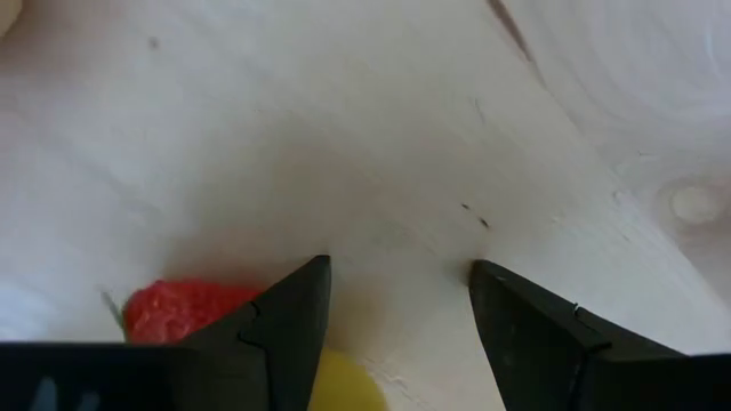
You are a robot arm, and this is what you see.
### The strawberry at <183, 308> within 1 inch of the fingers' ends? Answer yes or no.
No

